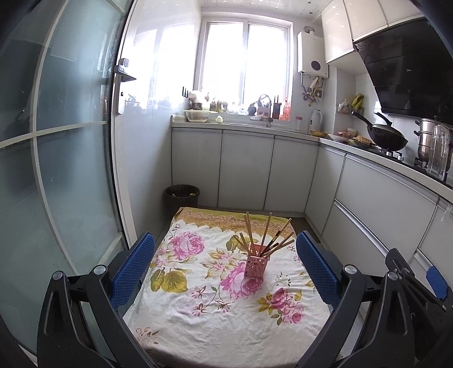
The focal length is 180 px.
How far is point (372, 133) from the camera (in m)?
0.795
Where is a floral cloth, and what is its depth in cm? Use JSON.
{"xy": [197, 312], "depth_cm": 39.8}
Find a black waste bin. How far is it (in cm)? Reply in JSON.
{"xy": [181, 190], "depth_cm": 134.8}
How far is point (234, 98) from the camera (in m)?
1.780
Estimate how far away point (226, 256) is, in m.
0.646
